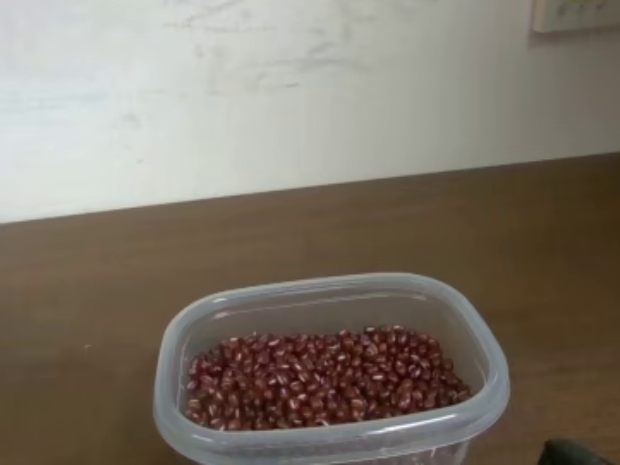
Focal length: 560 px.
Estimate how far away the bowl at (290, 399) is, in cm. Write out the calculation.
Actual size ≈ 15.4 cm
Opposite edges: (153, 416), (506, 374)
Size in pixels = √((506 − 153)² + (416 − 374)²) = 355 px
Depth = focal length × actual size ÷ size in pixels = 560 × 15.4 ÷ 355 = 24.3 cm
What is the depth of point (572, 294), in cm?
40.9
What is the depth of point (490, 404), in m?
0.230
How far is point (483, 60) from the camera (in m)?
0.568
